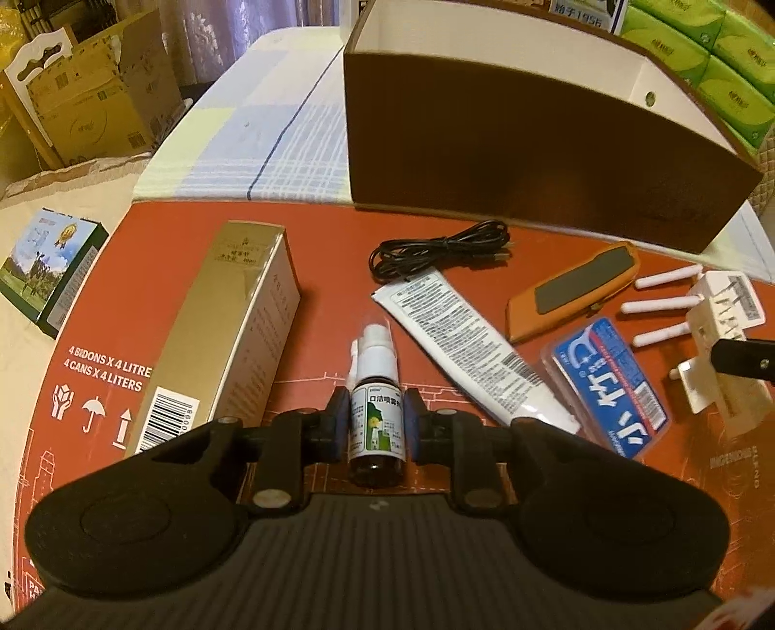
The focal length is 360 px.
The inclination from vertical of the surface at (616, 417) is 89 degrees.
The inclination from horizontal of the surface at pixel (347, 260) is 0 degrees.
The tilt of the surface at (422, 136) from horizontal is 90 degrees.
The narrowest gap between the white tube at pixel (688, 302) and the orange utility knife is 0.9 cm.
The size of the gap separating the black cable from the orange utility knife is 3.1 cm.
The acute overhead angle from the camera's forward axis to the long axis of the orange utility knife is 59 degrees.
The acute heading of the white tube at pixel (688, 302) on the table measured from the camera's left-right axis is 1 degree.
